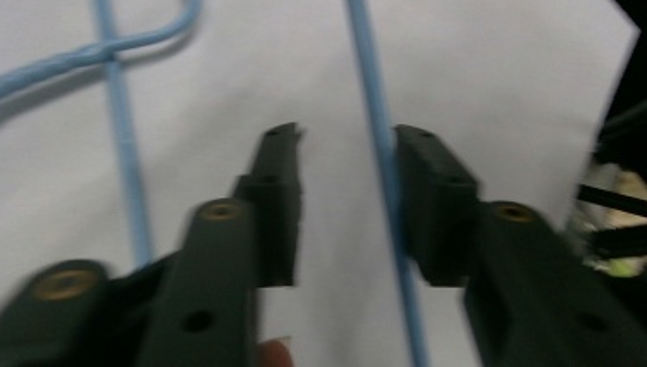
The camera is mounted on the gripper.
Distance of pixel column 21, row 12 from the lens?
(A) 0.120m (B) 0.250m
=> (A) 0.120m
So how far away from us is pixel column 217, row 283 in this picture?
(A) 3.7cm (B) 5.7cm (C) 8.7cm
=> (B) 5.7cm
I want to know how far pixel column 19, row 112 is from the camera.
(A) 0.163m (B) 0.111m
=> (B) 0.111m
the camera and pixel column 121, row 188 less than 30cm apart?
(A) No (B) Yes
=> (B) Yes
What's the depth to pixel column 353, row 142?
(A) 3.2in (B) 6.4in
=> (B) 6.4in
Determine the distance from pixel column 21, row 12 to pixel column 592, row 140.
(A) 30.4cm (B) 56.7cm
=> (A) 30.4cm
